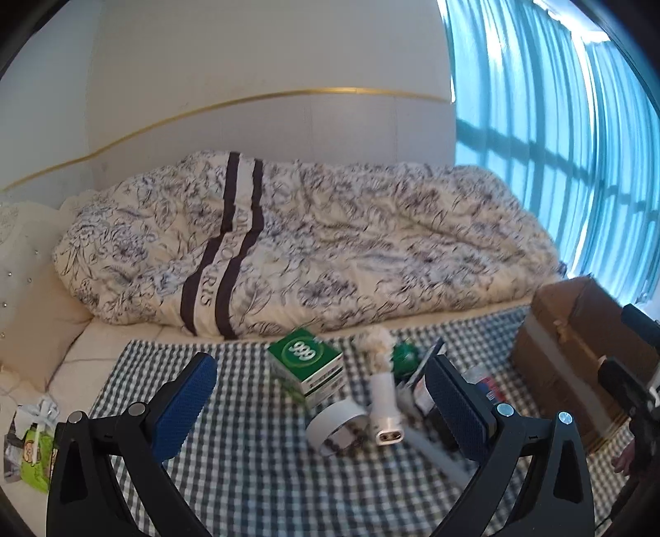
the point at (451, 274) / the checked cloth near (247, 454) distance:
51.0cm
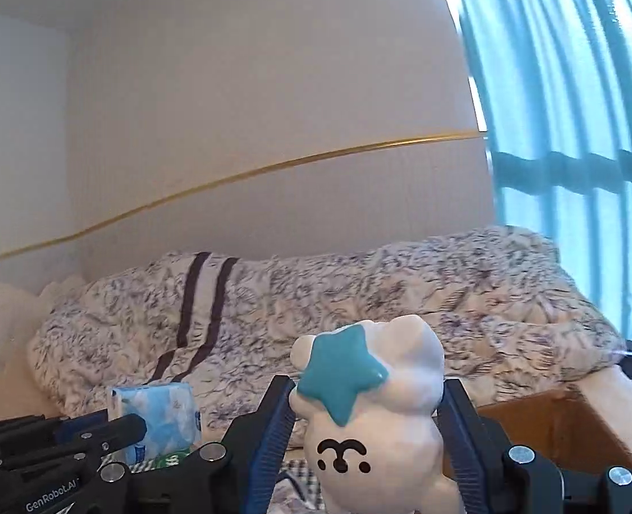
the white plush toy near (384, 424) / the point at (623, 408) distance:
58.5cm
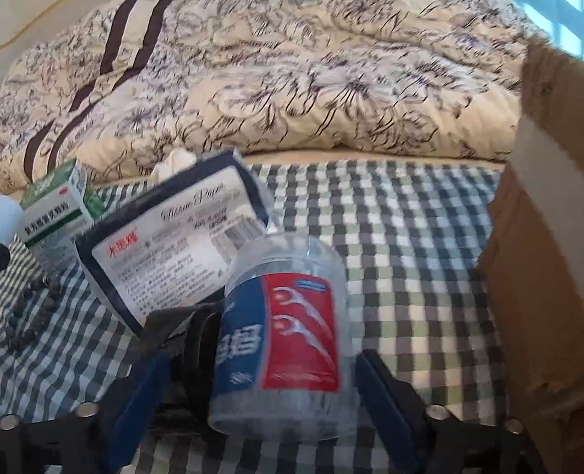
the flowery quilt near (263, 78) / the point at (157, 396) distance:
31.8cm
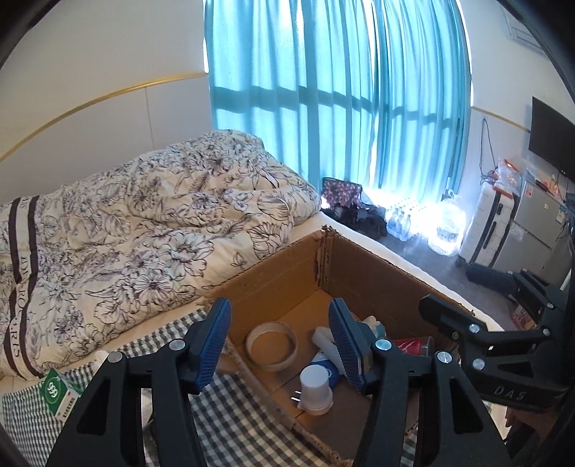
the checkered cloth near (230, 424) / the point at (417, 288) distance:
32.9cm
